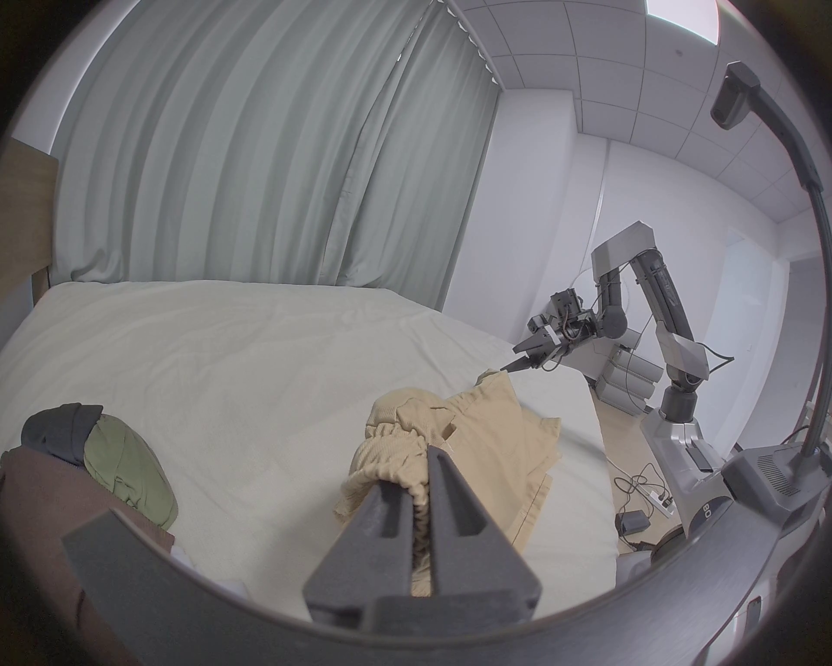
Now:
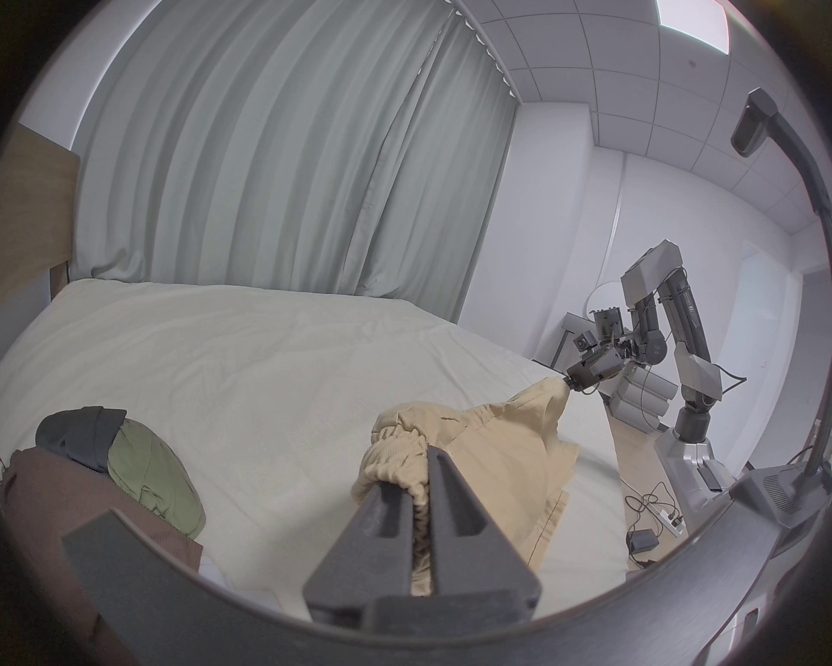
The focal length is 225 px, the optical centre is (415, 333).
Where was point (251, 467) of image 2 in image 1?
[223, 456]
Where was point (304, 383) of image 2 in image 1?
[279, 372]
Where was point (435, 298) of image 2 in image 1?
[418, 286]
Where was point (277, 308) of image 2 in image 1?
[255, 300]
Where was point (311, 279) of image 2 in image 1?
[290, 271]
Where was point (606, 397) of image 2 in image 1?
[592, 381]
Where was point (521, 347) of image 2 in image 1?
[506, 332]
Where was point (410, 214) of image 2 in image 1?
[390, 202]
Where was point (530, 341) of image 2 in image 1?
[515, 327]
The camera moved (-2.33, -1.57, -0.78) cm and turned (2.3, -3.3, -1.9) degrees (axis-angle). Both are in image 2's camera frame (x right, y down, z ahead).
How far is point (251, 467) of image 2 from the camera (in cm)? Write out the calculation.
In image 1: (223, 456)
Lens distortion: too large to triangulate
Depth ≈ 21.1 cm
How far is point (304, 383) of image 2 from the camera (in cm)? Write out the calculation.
In image 1: (279, 372)
Lens distortion: too large to triangulate
Depth ≈ 40.6 cm
